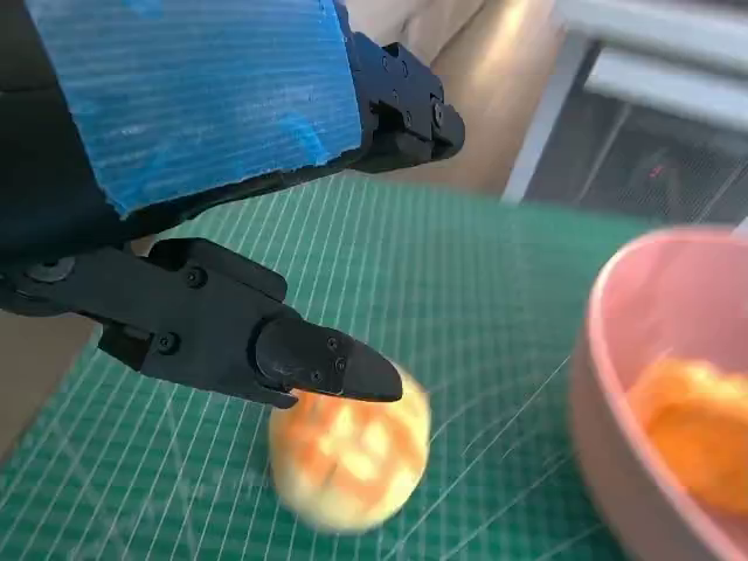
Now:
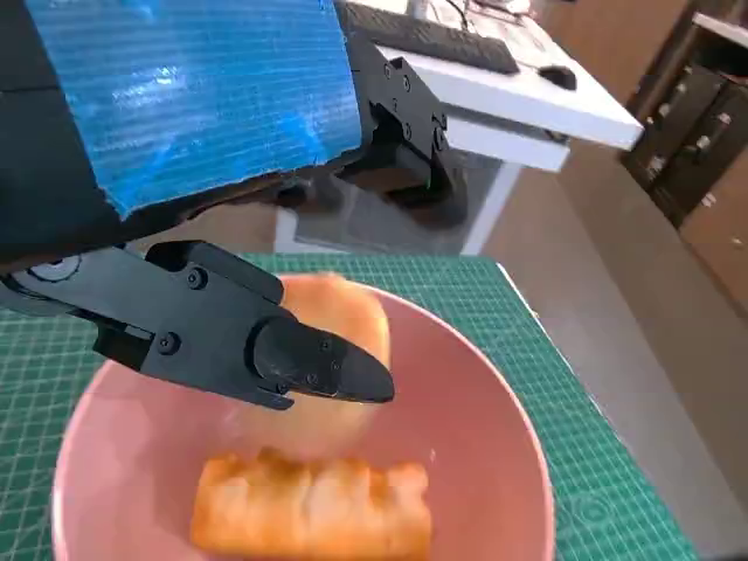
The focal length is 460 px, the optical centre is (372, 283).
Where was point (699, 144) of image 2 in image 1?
out of view
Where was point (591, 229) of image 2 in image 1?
out of view
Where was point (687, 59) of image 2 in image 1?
out of view
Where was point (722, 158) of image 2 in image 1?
out of view
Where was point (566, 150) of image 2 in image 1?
out of view
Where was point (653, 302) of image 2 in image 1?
out of view
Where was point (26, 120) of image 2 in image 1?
on the gripper
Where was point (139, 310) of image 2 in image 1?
on the gripper
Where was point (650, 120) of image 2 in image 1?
out of view
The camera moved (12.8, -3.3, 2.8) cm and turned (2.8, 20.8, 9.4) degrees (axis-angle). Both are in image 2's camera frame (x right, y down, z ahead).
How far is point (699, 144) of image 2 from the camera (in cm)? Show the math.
In image 1: out of view, so can't triangulate
Depth ~ 221.2 cm
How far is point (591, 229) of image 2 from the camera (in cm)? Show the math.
In image 1: out of view, so can't triangulate
Depth ~ 222.6 cm
